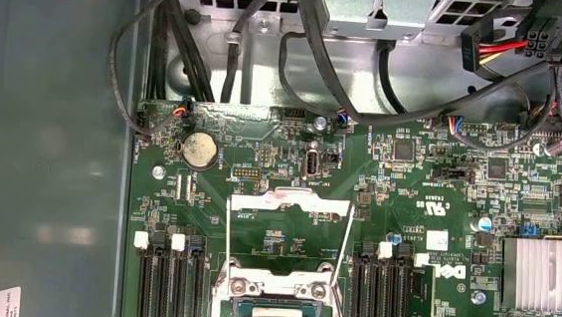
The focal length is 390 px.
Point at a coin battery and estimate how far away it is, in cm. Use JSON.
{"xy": [200, 150], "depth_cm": 23.0}
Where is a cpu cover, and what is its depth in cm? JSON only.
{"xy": [289, 201], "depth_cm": 23.2}
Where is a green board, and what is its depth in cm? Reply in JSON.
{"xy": [269, 124], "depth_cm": 23.7}
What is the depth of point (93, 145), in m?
0.184
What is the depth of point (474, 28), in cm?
20.0
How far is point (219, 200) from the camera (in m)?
0.234
